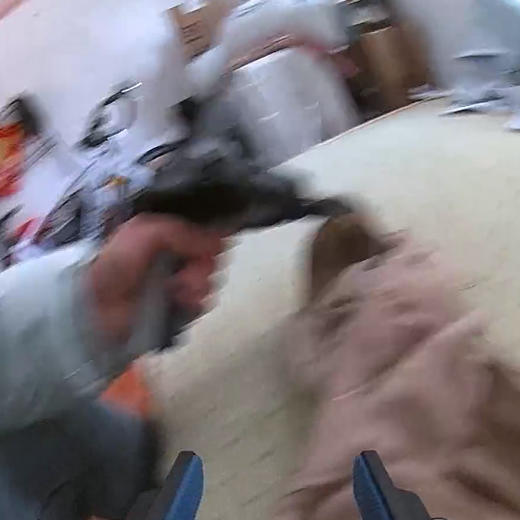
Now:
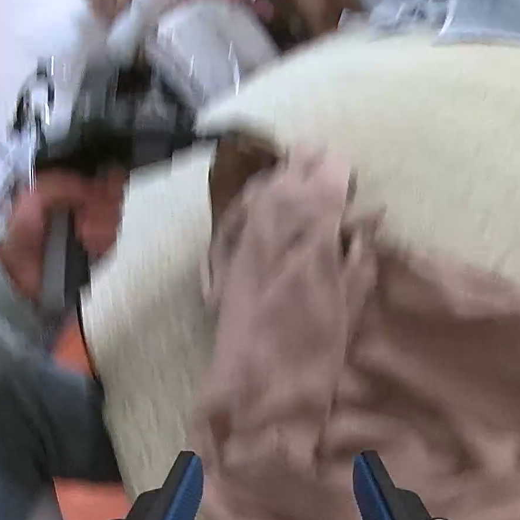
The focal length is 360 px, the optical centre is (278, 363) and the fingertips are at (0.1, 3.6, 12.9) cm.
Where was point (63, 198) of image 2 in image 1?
[168, 242]
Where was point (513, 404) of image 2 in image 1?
out of view
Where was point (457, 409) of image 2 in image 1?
out of view
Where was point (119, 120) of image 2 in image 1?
[237, 177]
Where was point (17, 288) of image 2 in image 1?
[102, 321]
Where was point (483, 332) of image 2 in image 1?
out of view
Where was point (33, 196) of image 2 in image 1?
[130, 230]
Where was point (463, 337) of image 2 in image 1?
out of view
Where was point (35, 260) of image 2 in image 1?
[129, 297]
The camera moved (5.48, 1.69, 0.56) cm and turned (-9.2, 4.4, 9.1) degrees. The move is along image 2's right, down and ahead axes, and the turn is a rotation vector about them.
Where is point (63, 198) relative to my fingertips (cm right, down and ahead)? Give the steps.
In image 1: (168, 242)
Lens distortion: too large to triangulate
Depth by eye ≈ 21.7 cm
Right of the camera ≈ -16.4 cm
Down from the camera ≈ -12.6 cm
Offset = (right, down, depth) - fingertips = (-16.4, -12.6, 21.7) - (0.1, 3.6, 12.9) = (-16.5, -16.2, 8.8) cm
Between the fingers? no
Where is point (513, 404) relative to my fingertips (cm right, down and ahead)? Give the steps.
In image 1: out of view, so can't triangulate
Depth by eye ≈ 14.4 cm
Right of the camera ≈ 11.2 cm
Down from the camera ≈ 1.9 cm
Offset = (right, down, depth) - fingertips = (11.2, 1.9, 14.4) - (0.1, 3.6, 12.9) = (11.1, -1.7, 1.5) cm
Between the fingers? no
